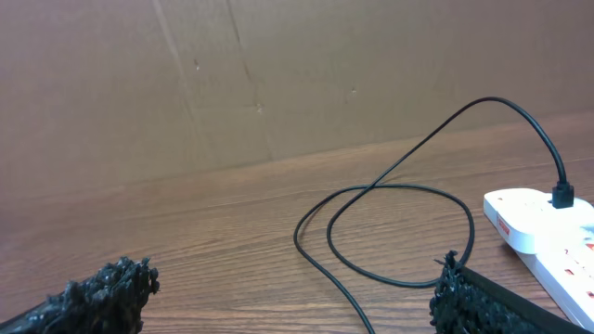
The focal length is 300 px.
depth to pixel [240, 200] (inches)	21
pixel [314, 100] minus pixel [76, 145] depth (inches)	-5
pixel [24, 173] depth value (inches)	30
